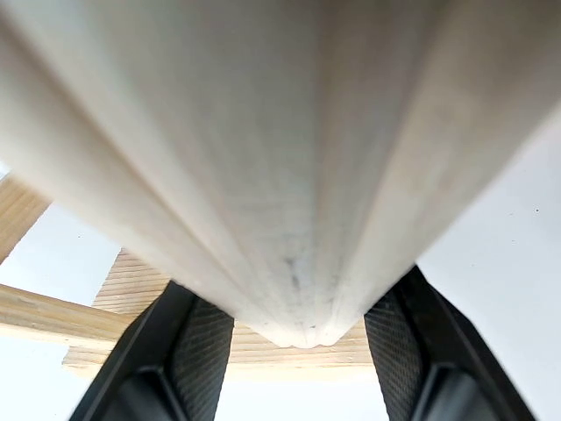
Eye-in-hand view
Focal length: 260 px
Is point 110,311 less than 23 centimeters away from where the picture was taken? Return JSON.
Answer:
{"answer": true}
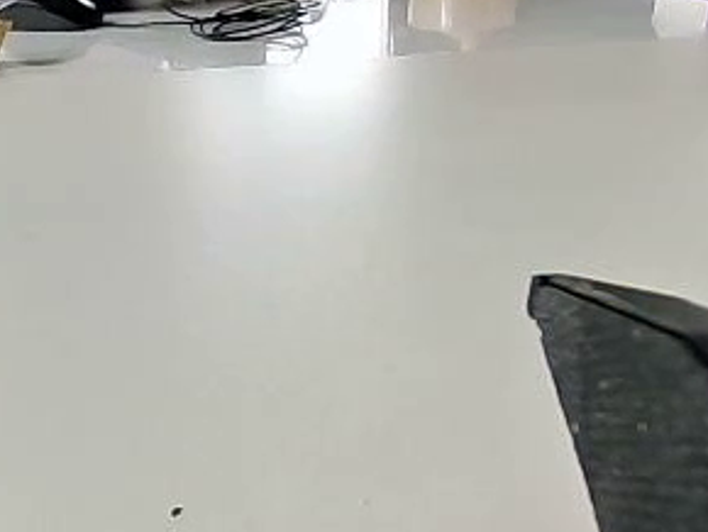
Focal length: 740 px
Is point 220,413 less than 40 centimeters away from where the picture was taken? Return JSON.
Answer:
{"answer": true}
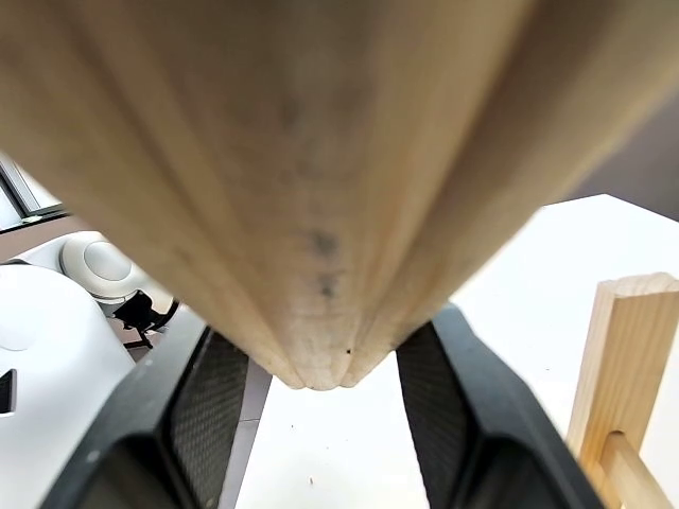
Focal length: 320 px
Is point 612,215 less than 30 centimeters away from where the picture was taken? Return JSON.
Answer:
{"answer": false}
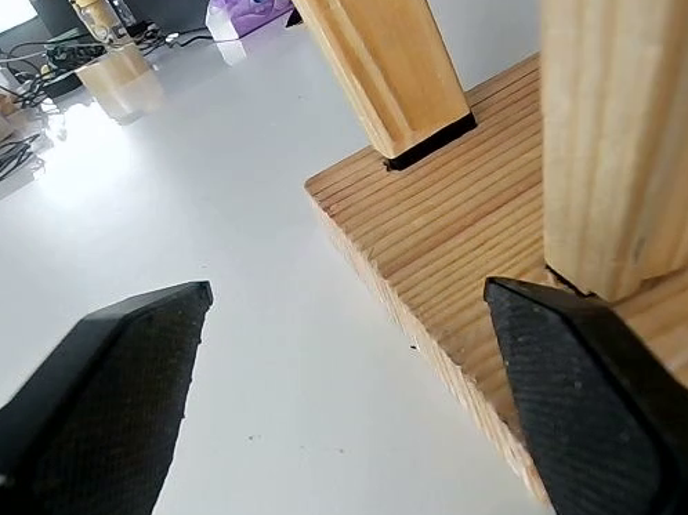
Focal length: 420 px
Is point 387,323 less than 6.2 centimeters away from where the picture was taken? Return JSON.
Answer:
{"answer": false}
